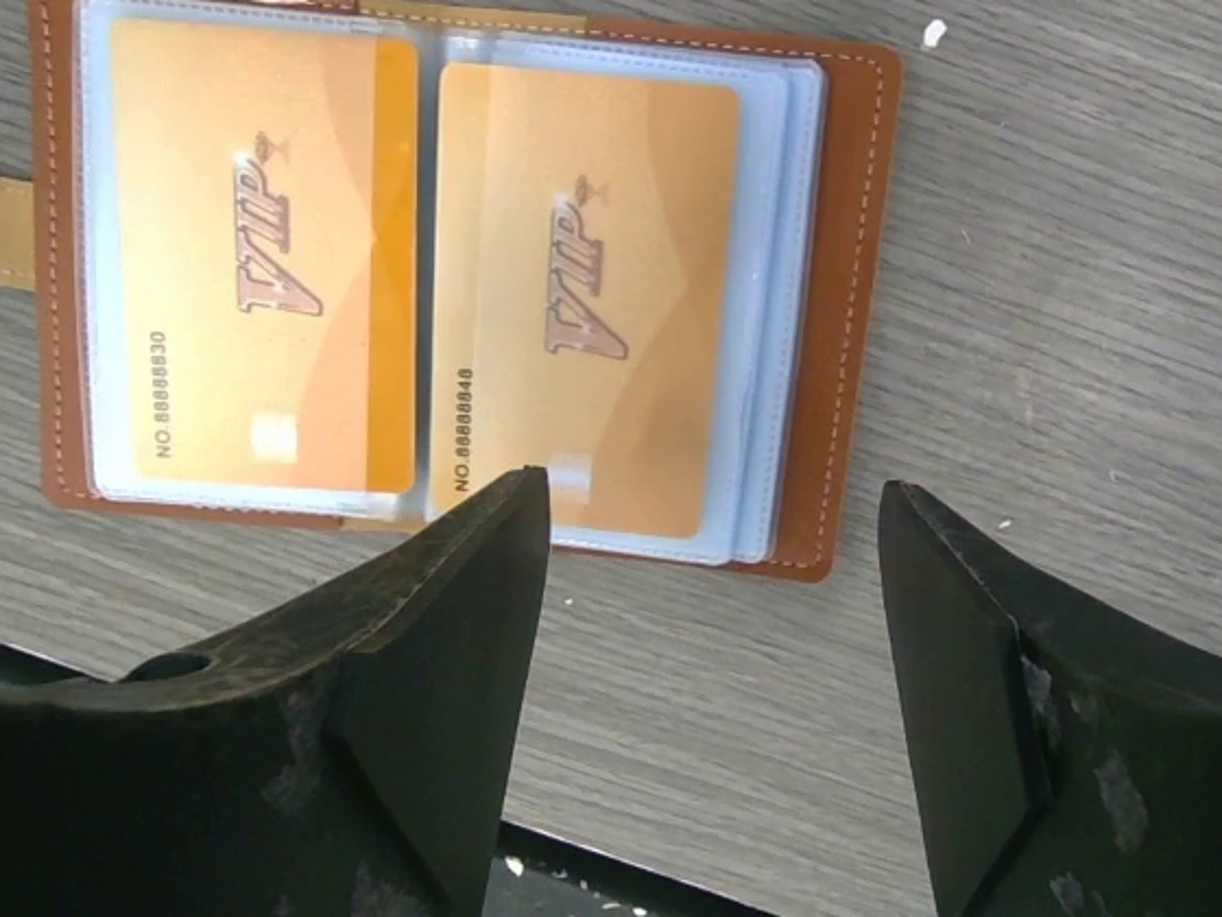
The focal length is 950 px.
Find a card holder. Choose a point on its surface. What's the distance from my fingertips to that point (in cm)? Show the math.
Where the fingertips would meet: pixel (703, 503), depth ≈ 14.9 cm
Card holder: pixel (675, 490), depth ≈ 18.2 cm
Forward = object depth - fingertip depth = 18.2 - 14.9 = 3.3 cm
Right of the fingertips ≈ -0.6 cm
Down from the fingertips ≈ 0.1 cm
Straight-line distance = √(forward² + right² + down²) = √(3.3² + (-0.6)² + 0.1²) = 3.4 cm
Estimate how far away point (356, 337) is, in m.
0.179
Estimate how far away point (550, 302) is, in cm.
17.7
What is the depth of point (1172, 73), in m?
0.173
